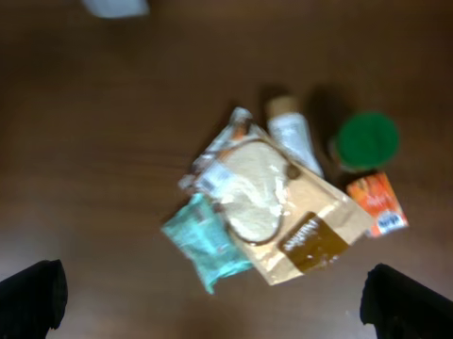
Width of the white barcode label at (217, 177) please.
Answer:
4.0 cm
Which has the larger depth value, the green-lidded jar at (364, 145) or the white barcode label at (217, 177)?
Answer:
The white barcode label
